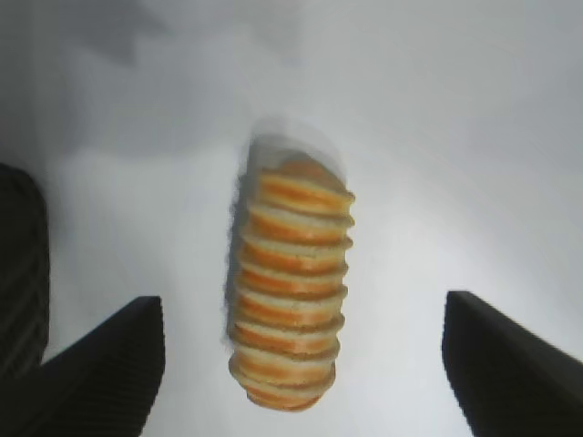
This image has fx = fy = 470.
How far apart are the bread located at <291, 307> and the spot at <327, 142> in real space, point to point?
78 mm or so.
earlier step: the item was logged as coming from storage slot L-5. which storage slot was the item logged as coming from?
slot L-5
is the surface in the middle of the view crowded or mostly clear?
it's mostly clear, with just one item on it.
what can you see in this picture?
a ridged, golden-orange thing that looks like a toy pastry or bread roll lies on a plain pale surface, with dark gripper parts around the edges.
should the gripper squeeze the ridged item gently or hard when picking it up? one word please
gently
